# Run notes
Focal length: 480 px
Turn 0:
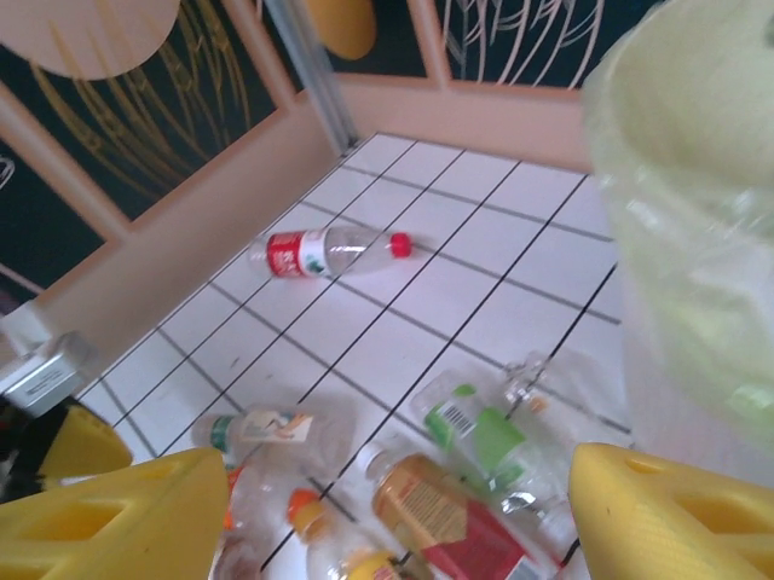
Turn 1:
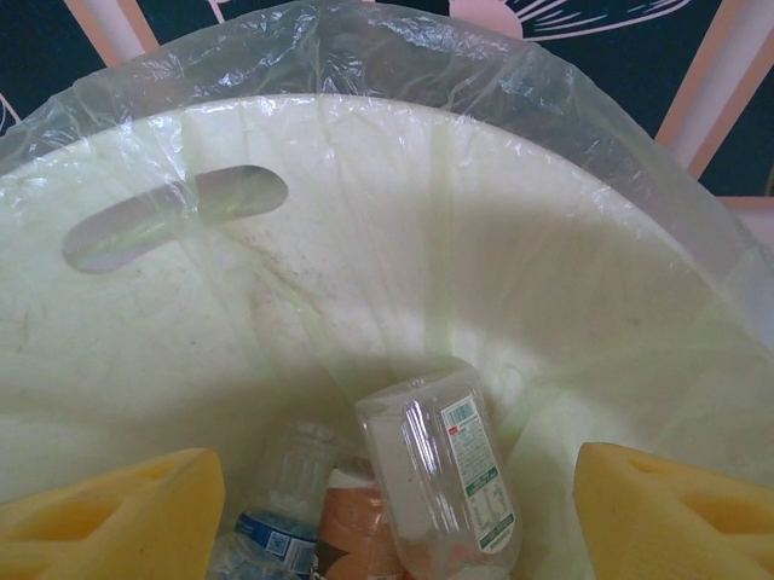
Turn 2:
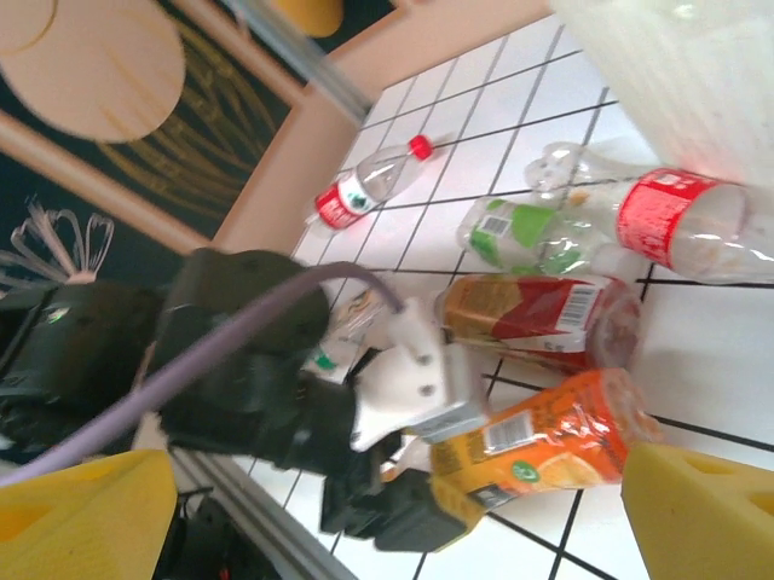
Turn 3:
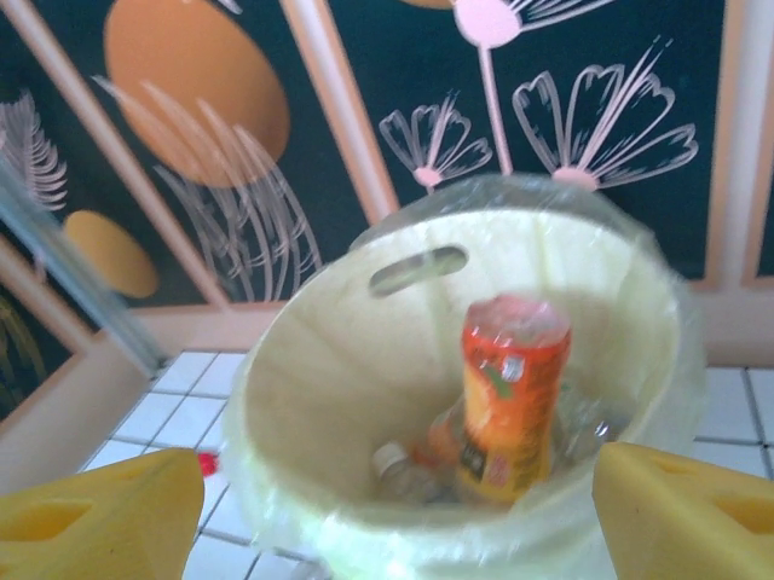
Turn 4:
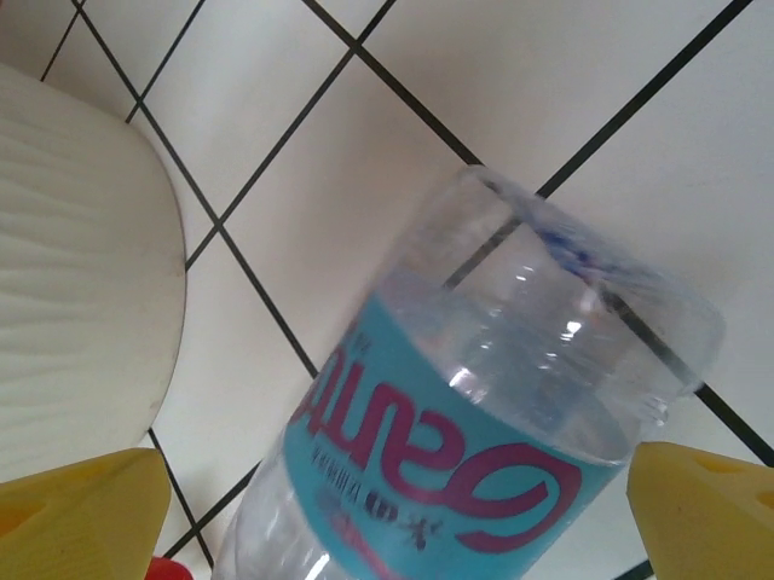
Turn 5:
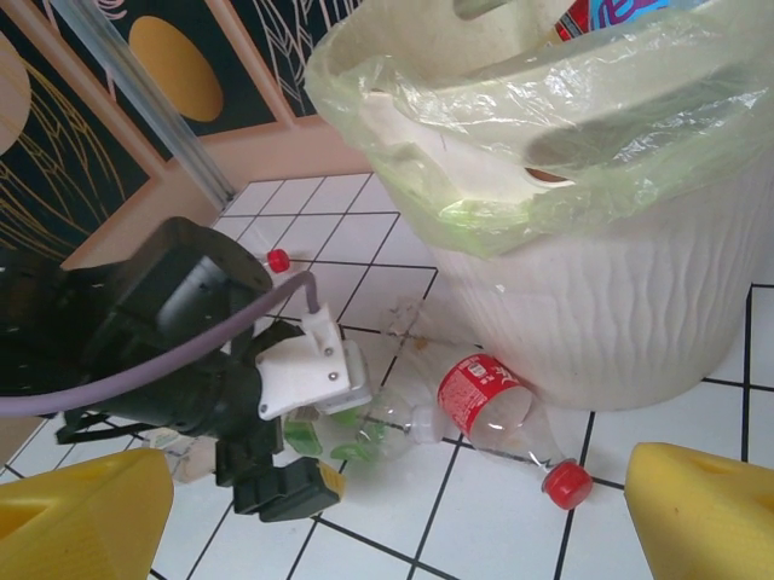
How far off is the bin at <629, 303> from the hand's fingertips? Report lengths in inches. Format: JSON {"value_in": 9}
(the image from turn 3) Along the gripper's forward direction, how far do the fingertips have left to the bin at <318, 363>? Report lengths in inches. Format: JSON {"value_in": 10}
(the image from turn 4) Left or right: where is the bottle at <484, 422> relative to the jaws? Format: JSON {"value": "right"}
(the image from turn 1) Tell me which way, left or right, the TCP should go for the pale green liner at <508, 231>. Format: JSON {"value": "right"}
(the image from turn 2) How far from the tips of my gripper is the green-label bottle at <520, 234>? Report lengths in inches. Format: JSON {"value_in": 13}
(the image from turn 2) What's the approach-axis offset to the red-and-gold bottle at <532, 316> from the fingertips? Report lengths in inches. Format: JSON {"value_in": 9}
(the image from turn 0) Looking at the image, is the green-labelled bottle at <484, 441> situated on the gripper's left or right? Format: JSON {"value": "right"}
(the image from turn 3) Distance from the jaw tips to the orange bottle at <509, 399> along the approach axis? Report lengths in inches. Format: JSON {"value_in": 6}
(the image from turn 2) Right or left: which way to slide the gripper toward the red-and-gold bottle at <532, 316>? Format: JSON {"value": "right"}
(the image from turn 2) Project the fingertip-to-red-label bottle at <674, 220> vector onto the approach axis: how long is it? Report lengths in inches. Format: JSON {"value_in": 9}
